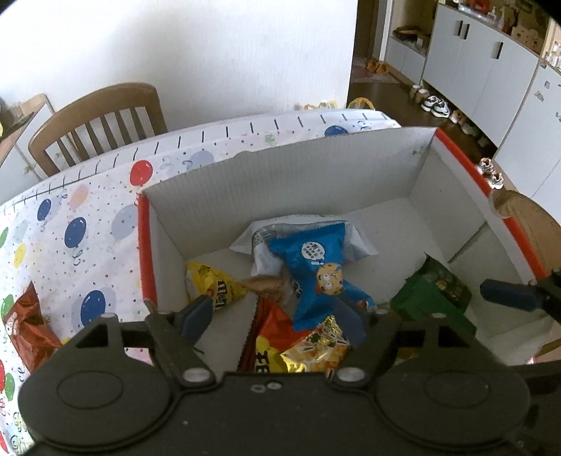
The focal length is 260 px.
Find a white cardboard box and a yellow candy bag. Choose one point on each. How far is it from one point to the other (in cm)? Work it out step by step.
White cardboard box: pixel (417, 196), depth ~ 26.5 cm
Yellow candy bag: pixel (203, 279), depth ~ 20.0 cm
Difference in the image plane ~ 23.3 cm
Depth difference = 26.5 - 20.0 = 6.5 cm
Total distance = sqrt(difference in the image plane**2 + depth difference**2) = sqrt(23.3**2 + 6.5**2) = 24.2 cm
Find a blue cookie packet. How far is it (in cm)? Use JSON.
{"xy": [312, 254], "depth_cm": 19.7}
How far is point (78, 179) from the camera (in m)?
0.328
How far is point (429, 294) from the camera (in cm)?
18.5
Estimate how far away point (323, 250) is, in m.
0.199
